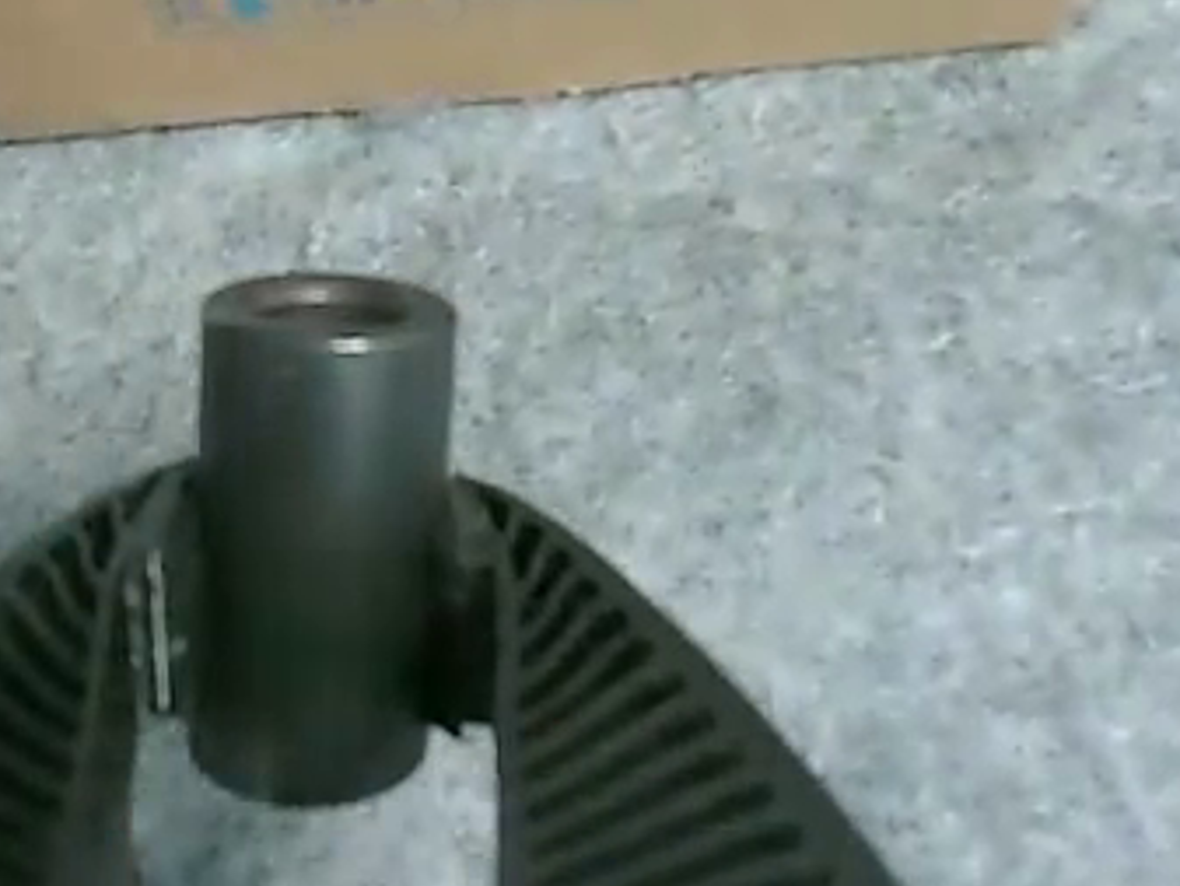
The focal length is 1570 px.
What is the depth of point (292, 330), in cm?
10.7
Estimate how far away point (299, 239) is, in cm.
21.2
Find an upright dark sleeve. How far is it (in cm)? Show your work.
Location: (313, 425)
Endpoints: (311, 805), (334, 273)
Size in the image = √((334 − 311)² + (805 − 273)²) = 532 px
Physical size ≈ 3.7 cm
Distance from the camera = focal length × physical size / size in the image = 1570 × 3.7 / 532 = 10.9 cm
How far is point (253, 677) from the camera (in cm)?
11.0
